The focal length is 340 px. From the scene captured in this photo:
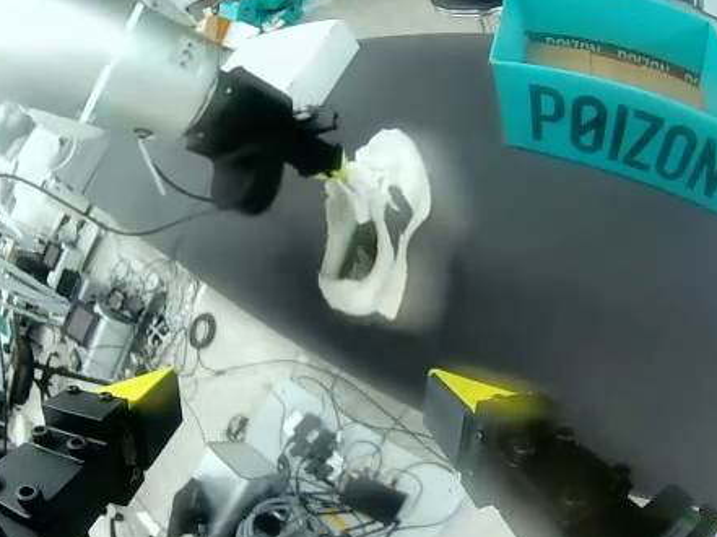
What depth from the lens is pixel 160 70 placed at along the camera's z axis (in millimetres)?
164

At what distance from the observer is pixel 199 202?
2.455 ft

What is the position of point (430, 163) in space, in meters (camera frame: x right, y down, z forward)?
(0.117, -0.164, 0.521)

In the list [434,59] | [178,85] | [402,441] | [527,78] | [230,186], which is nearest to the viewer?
[178,85]

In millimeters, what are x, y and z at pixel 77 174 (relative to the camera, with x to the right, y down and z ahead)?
(-1738, -577, 1556)

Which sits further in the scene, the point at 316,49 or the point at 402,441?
the point at 402,441

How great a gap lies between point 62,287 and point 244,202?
2.63 m

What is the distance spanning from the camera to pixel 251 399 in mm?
1367

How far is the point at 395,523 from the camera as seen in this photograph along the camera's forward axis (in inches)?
34.00

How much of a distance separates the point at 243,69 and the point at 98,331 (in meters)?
2.01

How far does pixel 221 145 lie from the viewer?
25.0cm

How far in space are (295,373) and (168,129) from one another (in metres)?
1.19

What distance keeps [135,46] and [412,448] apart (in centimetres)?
111.9

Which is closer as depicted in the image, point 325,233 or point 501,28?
point 501,28

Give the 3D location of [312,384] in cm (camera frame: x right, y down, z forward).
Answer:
(-15.6, 42.3, 119.1)

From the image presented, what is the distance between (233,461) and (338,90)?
1.15m

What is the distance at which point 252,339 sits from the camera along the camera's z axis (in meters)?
1.49

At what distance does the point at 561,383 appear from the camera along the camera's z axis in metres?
0.34

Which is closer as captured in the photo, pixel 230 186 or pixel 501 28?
pixel 230 186

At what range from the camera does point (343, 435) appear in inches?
41.42

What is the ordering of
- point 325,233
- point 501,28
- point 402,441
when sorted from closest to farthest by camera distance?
point 501,28 → point 325,233 → point 402,441

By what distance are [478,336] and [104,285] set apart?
2.61 m

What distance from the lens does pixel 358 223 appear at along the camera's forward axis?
1.377 ft
